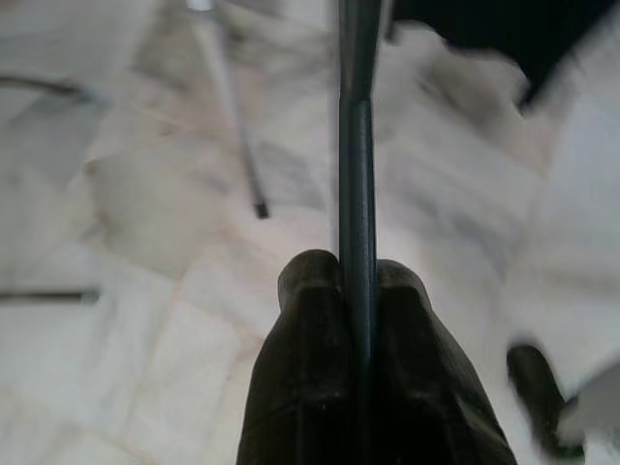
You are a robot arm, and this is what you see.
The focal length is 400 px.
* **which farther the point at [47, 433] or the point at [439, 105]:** the point at [439, 105]
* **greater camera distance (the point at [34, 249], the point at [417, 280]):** the point at [34, 249]
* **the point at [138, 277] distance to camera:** 77 cm
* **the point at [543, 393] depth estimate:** 60 cm
